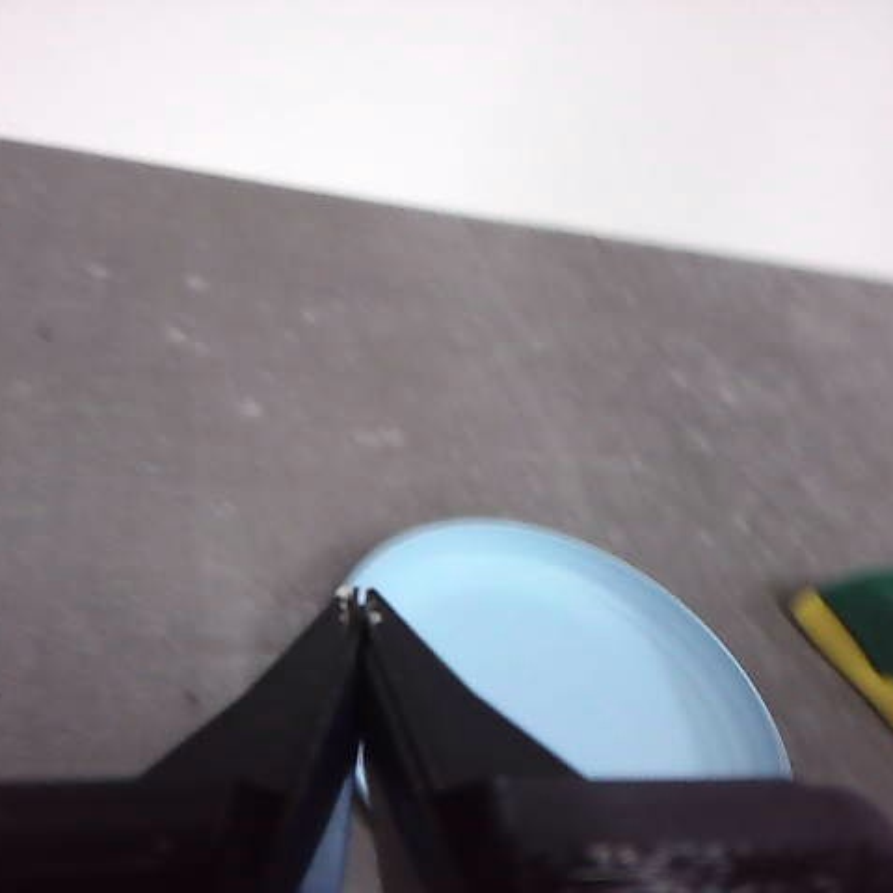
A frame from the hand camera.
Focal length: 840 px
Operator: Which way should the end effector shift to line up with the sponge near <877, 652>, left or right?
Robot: right
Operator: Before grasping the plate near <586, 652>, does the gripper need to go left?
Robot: no
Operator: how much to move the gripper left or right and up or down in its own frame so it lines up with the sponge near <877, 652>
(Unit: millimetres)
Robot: 264 millimetres right; 177 millimetres down
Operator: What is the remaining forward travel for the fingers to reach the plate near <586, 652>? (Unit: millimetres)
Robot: 227 millimetres
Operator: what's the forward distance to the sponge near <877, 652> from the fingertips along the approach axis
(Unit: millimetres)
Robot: 253 millimetres
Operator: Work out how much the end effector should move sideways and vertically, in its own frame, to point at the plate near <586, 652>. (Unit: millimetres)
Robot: 108 millimetres right; 160 millimetres down
